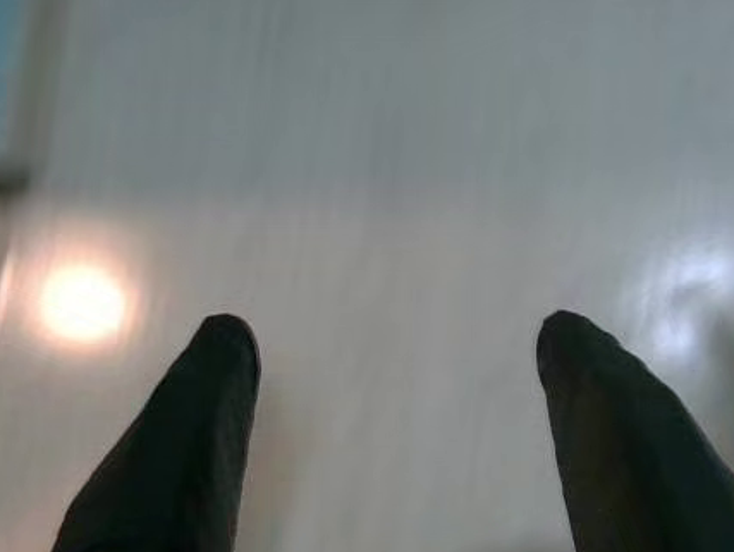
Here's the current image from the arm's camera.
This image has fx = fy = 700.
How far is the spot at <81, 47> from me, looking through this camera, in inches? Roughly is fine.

I'd say 33 in.

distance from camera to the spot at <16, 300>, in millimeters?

Around 854 mm.

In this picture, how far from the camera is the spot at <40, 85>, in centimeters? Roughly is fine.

The depth is 85 cm.

